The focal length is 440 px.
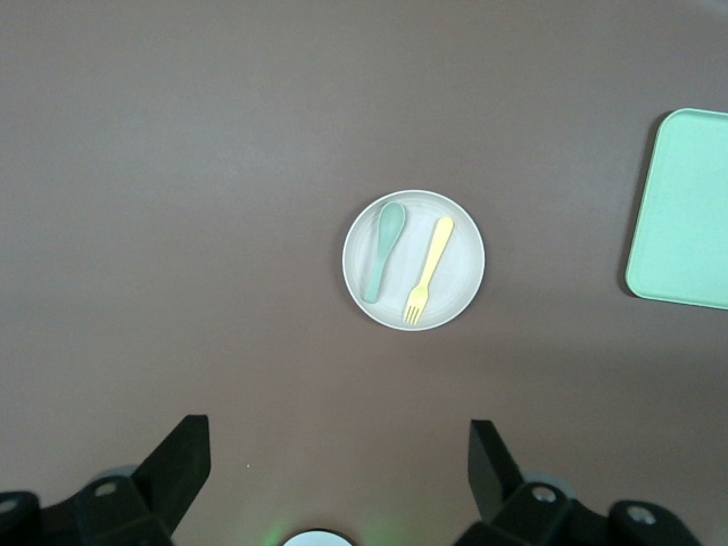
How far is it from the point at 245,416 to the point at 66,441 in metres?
0.290

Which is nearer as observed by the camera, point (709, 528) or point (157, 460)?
point (157, 460)

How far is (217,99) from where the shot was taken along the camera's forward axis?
61.4cm

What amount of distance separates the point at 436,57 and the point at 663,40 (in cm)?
30.8

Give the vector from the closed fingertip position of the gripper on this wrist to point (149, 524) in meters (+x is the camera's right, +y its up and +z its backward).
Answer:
(-0.032, 0.014, 0.079)

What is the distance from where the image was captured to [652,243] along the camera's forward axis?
62.6cm

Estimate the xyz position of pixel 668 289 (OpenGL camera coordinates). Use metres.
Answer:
(0.436, -0.017, -0.634)

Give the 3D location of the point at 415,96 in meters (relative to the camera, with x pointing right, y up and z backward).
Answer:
(0.067, 0.252, -0.610)

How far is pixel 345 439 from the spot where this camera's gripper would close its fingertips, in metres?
0.551

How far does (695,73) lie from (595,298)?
33.4cm

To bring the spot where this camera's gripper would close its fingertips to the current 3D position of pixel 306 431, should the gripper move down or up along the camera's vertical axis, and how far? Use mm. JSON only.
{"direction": "down", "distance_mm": 176}

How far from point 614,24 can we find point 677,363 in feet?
1.618

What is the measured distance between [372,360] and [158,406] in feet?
1.117

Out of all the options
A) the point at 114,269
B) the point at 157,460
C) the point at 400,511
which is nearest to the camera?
the point at 157,460

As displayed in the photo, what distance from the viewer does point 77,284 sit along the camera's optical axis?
655 mm

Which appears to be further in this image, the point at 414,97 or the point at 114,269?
the point at 114,269

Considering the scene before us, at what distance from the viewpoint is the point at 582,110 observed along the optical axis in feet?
1.995

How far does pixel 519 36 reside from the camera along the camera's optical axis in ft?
1.955

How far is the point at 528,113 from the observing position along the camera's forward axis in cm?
61.0

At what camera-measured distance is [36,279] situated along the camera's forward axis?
0.654 m

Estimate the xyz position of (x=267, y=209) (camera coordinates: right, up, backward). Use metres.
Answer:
(-0.144, 0.098, -0.635)

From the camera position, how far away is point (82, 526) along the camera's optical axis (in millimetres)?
93

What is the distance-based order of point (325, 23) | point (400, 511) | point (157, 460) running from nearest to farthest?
point (157, 460) → point (325, 23) → point (400, 511)

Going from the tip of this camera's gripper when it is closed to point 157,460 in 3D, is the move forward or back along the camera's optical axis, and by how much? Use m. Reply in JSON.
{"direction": "back", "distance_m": 0.045}

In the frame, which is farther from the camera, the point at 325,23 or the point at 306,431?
the point at 306,431

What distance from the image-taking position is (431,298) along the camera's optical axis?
2.122 ft

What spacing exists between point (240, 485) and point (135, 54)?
0.658 metres
